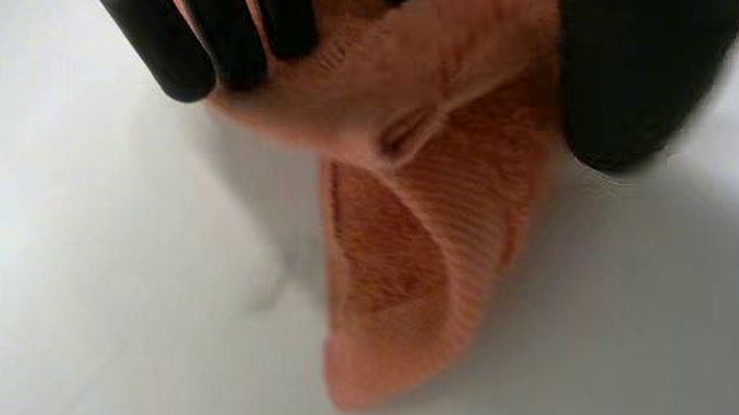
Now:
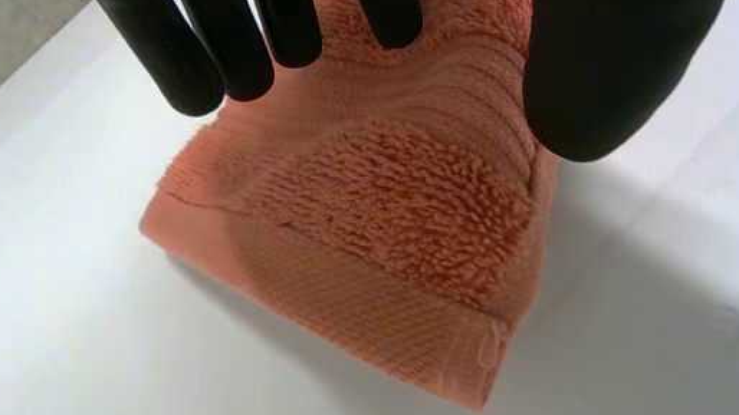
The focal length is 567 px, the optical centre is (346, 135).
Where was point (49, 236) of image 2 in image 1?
out of view
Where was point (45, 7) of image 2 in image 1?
out of view
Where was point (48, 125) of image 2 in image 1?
out of view
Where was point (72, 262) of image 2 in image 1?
out of view
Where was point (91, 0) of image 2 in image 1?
out of view
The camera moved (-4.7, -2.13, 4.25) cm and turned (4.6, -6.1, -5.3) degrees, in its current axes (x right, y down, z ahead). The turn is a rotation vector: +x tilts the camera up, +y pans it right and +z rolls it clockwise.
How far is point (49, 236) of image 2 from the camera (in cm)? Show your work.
Match in image 1: out of view, so can't triangulate
Depth: about 28.3 cm
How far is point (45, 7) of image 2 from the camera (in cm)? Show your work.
Match in image 1: out of view, so can't triangulate
Depth: about 55.2 cm
